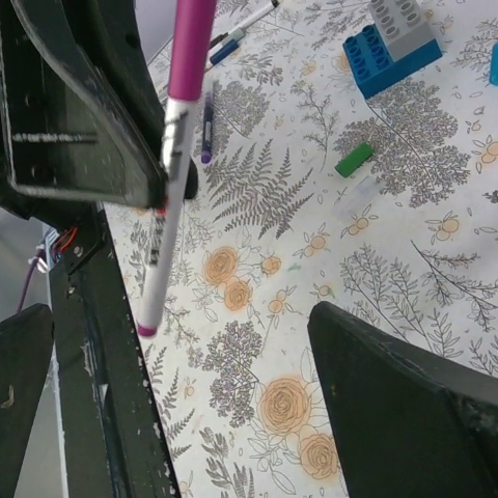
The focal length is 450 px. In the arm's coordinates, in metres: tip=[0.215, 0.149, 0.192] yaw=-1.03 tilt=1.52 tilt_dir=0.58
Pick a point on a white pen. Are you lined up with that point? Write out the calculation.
White pen: pixel (174, 158)
Spot straight below the gripper: (393, 426)
Error right in the picture ≈ 0.019 m (measured parallel to the ground, though from here the point appears left of the landing spot)
Error up in the picture ≈ 0.039 m
Picture right, in the arm's axes = (cos(yaw), sin(yaw)) = (cos(-1.03), sin(-1.03)) = (0.515, -0.857)
Picture up, in the arm's axes = (-sin(yaw), cos(yaw)) = (0.857, 0.515)
Move = error right * picture right + error up * picture up = 0.019 * (0.515, -0.857) + 0.039 * (0.857, 0.515) = (0.043, 0.004) m
New position = tip + move = (0.215, 0.149) + (0.043, 0.004) = (0.258, 0.153) m
Length of the move = sqrt(0.043^2 + 0.004^2) = 0.043 m
Lined up (within 0.02 m)? 0.043 >= 0.02, so no
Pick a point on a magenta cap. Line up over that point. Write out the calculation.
Magenta cap: pixel (190, 20)
Spot straight below the gripper: (393, 426)
Error right in the picture ≈ 0.048 m (measured parallel to the ground, though from here the point appears left of the landing spot)
Error up in the picture ≈ 0.054 m
Picture right, in the arm's axes = (cos(yaw), sin(yaw)) = (cos(-1.03), sin(-1.03)) = (0.515, -0.857)
Picture up, in the arm's axes = (-sin(yaw), cos(yaw)) = (0.857, 0.515)
Move = error right * picture right + error up * picture up = 0.048 * (0.515, -0.857) + 0.054 * (0.857, 0.515) = (0.071, -0.013) m
New position = tip + move = (0.215, 0.149) + (0.071, -0.013) = (0.286, 0.136) m
Length of the move = sqrt(0.071^2 + (-0.013)^2) = 0.072 m
Lined up before the move (within 0.02 m)? 0.072 >= 0.02, so no
